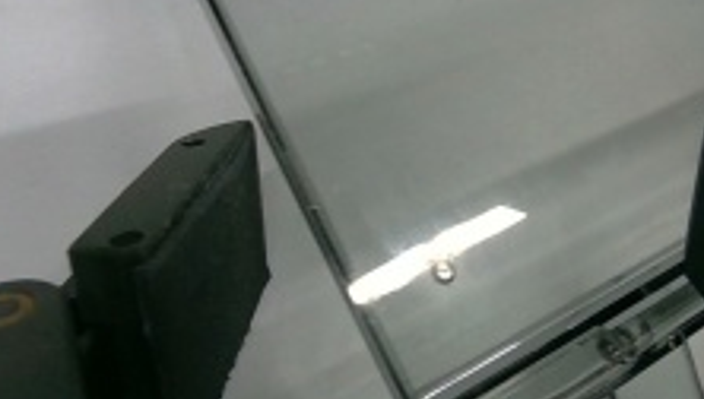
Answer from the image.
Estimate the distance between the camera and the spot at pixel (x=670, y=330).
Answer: 8.6 cm
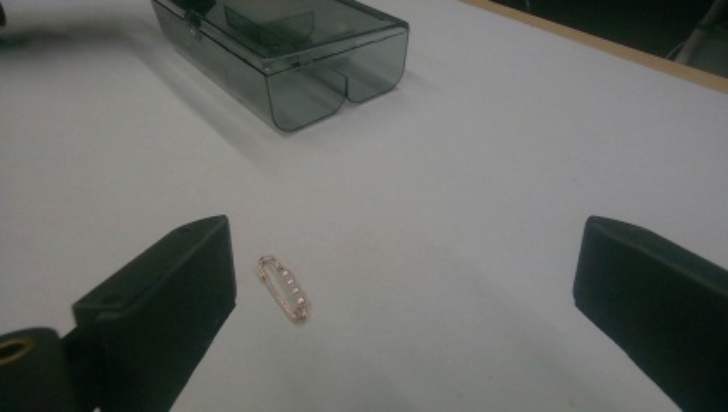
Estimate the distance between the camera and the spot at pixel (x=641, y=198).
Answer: 22.1 cm
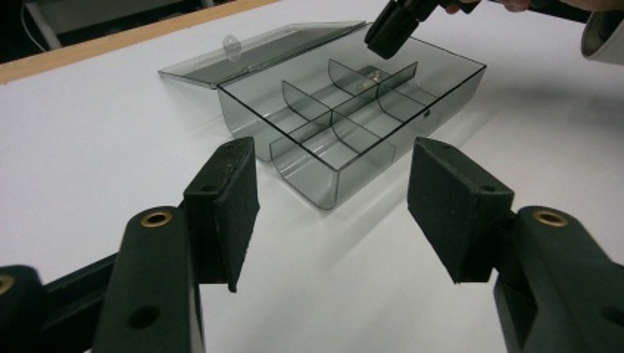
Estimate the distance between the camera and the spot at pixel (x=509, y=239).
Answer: 7.5 cm
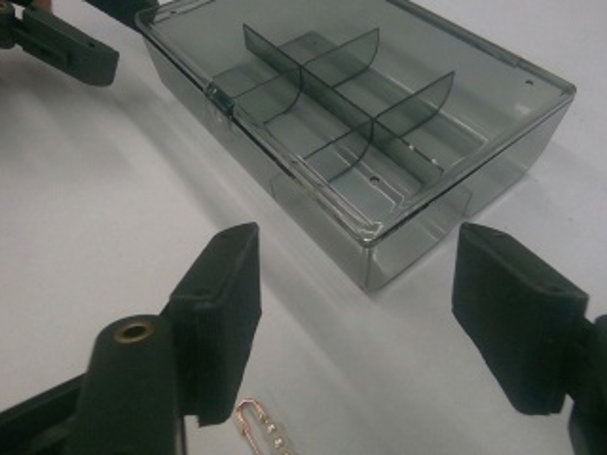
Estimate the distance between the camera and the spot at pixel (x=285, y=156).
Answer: 15.8 cm
